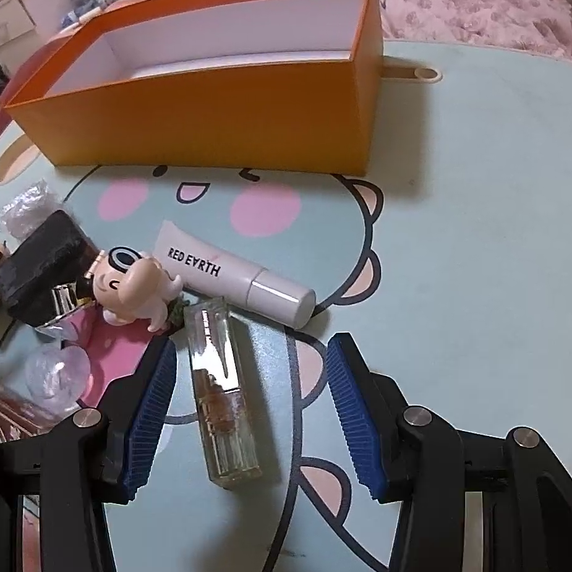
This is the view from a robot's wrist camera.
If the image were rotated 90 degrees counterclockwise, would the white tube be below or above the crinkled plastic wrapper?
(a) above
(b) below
a
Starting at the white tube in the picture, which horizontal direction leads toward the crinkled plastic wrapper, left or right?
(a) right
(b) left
b
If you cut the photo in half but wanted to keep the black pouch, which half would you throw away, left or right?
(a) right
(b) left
a
